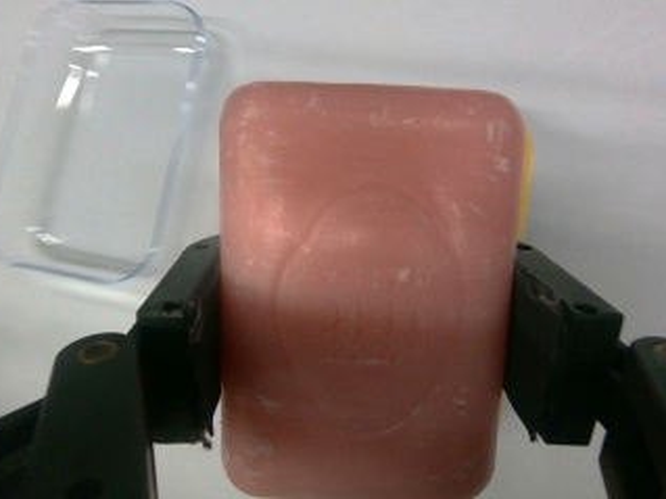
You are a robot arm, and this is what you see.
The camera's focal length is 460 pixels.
Please determine how far apart the spot at <138, 138> and the spot at <550, 195> are. I need it in mm. Tell me briefly.
=> Around 196 mm.
Please determine how far apart the spot at <656, 391> and the spot at <619, 34> are. I need it in mm. Tell me briefly.
=> Around 190 mm.
Please determine how far apart the spot at <287, 74> and the spot at <147, 138> are. I need it in mm. Tell me briefly.
=> Around 79 mm.
Which one's further back, the spot at <287, 74> or the spot at <232, 109>? Tell me briefly.
=> The spot at <287, 74> is deeper.
Give the depth of the spot at <619, 34> relative to the camera. I need it in mm. Tell me briefly.
=> It's roughly 192 mm from the lens.
Depth of the spot at <138, 138> from the viewer? I need it in mm. Tell me briefly.
=> Somewhere near 229 mm.
